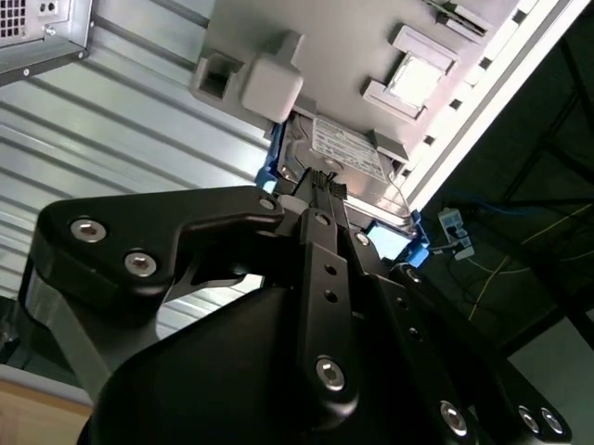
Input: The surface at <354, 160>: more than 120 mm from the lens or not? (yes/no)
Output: yes
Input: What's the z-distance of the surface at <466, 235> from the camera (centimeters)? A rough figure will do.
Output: 135 cm
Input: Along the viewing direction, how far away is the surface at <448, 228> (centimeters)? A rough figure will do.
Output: 136 cm
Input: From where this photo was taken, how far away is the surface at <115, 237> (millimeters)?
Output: 73 mm
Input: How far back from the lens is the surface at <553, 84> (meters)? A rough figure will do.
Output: 1.08 m
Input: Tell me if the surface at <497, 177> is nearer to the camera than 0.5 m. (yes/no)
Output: no
